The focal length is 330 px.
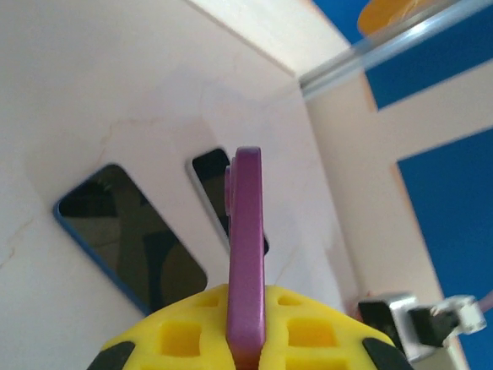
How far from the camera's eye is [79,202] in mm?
249

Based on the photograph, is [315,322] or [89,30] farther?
[89,30]

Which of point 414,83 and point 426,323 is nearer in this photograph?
point 426,323

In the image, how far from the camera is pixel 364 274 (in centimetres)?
65.7

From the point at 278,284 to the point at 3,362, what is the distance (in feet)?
0.983

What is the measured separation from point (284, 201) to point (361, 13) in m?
0.379

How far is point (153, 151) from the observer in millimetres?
336

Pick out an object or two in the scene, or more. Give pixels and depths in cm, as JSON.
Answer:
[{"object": "counter", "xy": [74, 105], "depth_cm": 28.1}, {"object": "slim lilac phone", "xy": [245, 231], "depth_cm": 7.7}]

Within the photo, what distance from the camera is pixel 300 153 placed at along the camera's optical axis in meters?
0.620

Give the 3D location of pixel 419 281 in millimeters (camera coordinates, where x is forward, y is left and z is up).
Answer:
(603, -313, -175)

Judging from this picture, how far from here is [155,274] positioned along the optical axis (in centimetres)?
28.2

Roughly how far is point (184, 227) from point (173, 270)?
0.050 meters

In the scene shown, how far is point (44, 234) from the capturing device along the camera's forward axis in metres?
0.230

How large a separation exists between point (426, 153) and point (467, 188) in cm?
9.1

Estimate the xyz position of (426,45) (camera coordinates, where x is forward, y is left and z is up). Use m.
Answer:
(0.633, -0.347, 0.270)

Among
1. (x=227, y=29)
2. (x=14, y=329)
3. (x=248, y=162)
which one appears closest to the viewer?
(x=248, y=162)

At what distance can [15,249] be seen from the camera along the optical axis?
0.701 ft

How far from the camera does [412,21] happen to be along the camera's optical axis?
0.627 metres
